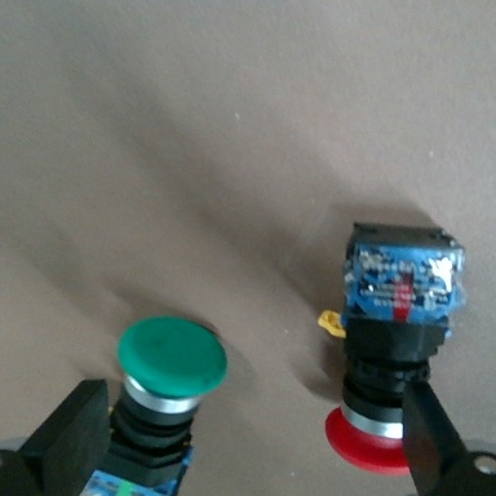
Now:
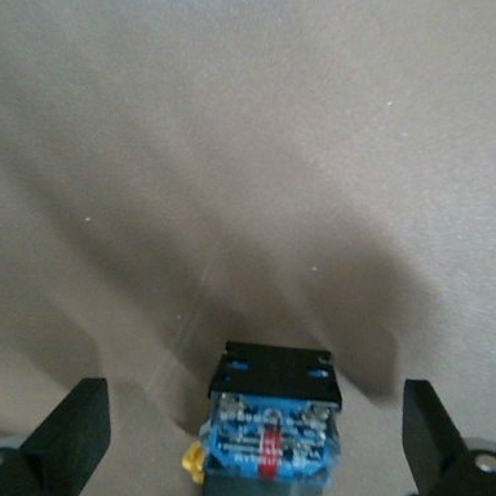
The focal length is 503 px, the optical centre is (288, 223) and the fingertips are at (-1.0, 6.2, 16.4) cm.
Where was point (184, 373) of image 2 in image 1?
[314, 255]
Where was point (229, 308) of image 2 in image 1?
[351, 197]
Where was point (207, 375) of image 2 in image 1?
[335, 254]
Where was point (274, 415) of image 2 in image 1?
[408, 264]
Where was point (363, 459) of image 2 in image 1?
[477, 322]
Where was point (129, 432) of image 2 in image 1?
[264, 308]
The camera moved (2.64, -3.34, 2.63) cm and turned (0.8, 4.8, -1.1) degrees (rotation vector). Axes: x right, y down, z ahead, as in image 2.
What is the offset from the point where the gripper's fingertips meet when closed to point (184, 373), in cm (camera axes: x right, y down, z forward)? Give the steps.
Same point in image 1: (314, 255)
Lens distortion: small
Corrected for the turn = (314, 255) rotated by (-0.8, -4.8, 1.1) degrees = (271, 262)
Shift in y = 262 - 373 = -111 px
Pixels from centre = 262 - 223 = 39 px
Depth = (focal length * move down - pixels from centre * move ahead) / shift = (503 * (-3.34) - 39 * 2.63) / (-111) = (-1680.02 - 102.57) / (-111) = -1782.59 / (-111) = 16.1 cm
Right of the camera = (x - centre x) * depth / focal length = (184 - 288) * 16.1 / 503 = -3.3 cm
Down from the camera = (y - centre y) * depth / focal length = (373 - 223) * 16.1 / 503 = 4.8 cm
From the fingertips = (right, down, depth) - fingertips = (-3.3, 4.8, 16.1) - (-1.0, 6.2, 16.4) = (-2.3, -1.4, -0.3) cm
Between the fingers? maybe
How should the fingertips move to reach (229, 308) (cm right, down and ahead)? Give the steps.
Same point in image 1: (351, 197)
Lens distortion: small
Corrected for the turn = (351, 197) rotated by (-0.8, -4.8, 1.1) degrees = (309, 205)
Shift in y = 205 - 308 = -103 px
Pixels from centre = 205 - 223 = -18 px
Depth = (focal length * move down - pixels from centre * move ahead) / shift = (503 * (-3.34) - (-18) * 2.63) / (-103) = (-1680.02 - (-47.34)) / (-103) = -1632.68 / (-103) = 15.9 cm
Right of the camera = (x - centre x) * depth / focal length = (229 - 288) * 15.9 / 503 = -1.9 cm
Down from the camera = (y - centre y) * depth / focal length = (308 - 223) * 15.9 / 503 = 2.7 cm
From the fingertips = (right, down, depth) - fingertips = (-1.9, 2.7, 15.9) - (-1.0, 6.2, 16.4) = (-0.9, -3.5, -0.5) cm
Between the fingers? no
